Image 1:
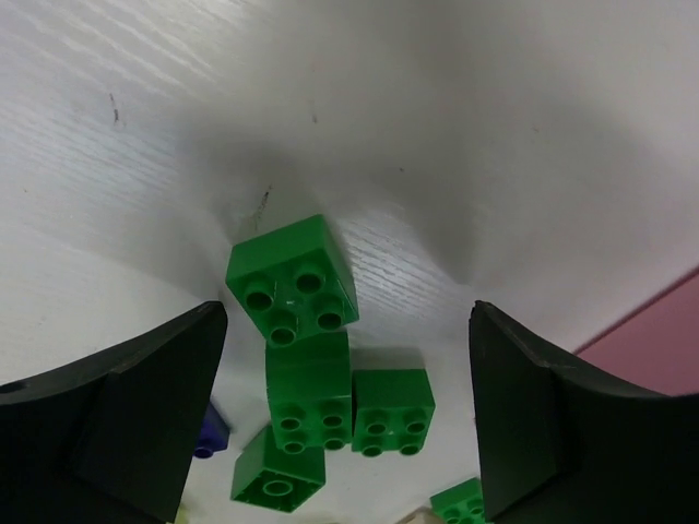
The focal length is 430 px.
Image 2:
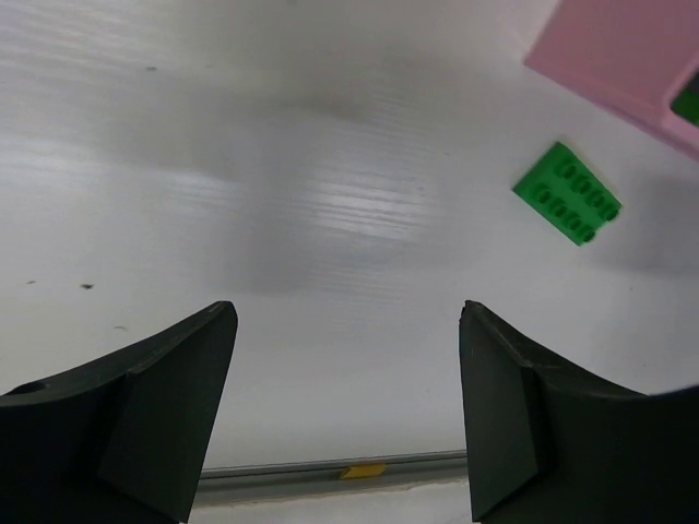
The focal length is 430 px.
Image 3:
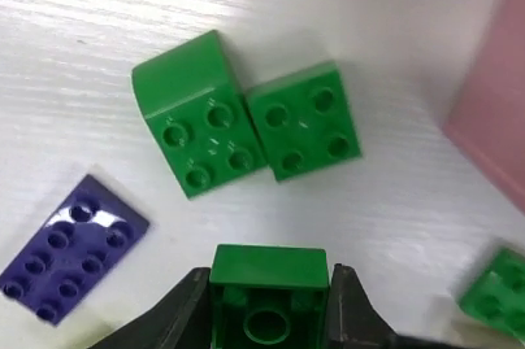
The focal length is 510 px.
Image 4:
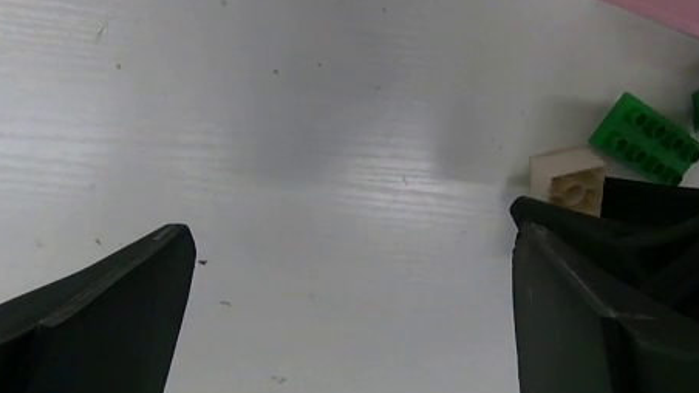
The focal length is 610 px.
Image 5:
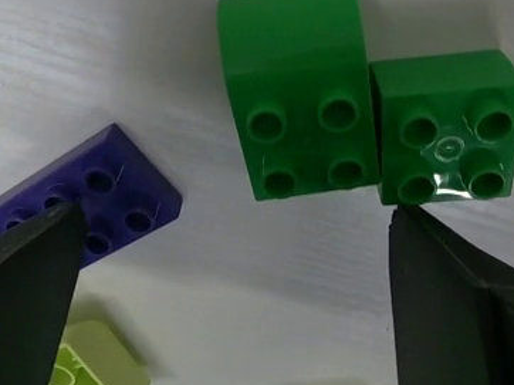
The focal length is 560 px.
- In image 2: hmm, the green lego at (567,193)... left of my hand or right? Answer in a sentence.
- Relative to the gripper, the green lego at (567,193) is on the right.
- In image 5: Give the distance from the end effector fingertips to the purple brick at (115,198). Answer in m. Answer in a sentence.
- From the fingertips, the distance to the purple brick at (115,198) comes to 0.029 metres.
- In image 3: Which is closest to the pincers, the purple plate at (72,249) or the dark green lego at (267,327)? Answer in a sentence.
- If you compare the purple plate at (72,249) and the dark green lego at (267,327), the one nearest the gripper jaws is the dark green lego.
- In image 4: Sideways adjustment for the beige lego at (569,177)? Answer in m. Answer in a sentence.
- Relative to the jaws, the side-to-side position of the beige lego at (569,177) is 0.116 metres right.
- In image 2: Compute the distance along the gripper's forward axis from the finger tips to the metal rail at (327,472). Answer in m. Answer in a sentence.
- In the gripper's forward direction, the gap from the tips to the metal rail at (327,472) measures 0.011 metres.
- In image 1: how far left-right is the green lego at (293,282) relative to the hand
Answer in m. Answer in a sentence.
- The lateral move that lines the hand up with the green lego at (293,282) is 0.010 metres left.
